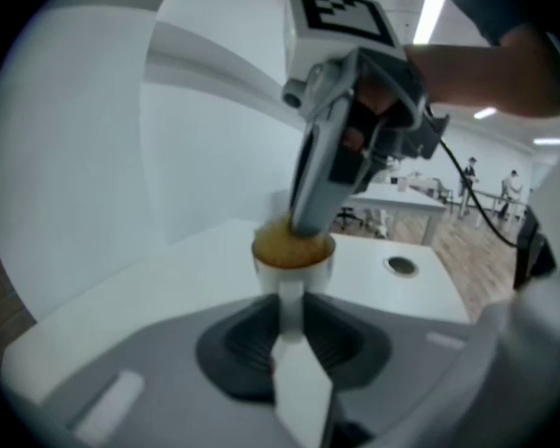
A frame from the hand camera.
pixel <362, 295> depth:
6.1 in.
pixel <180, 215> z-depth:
20.2 in.
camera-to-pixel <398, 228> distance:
84.6 in.
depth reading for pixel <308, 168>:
3.5 in.
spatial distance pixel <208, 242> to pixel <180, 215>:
10.6 in.
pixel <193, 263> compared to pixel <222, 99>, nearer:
Pixel <193, 263>.
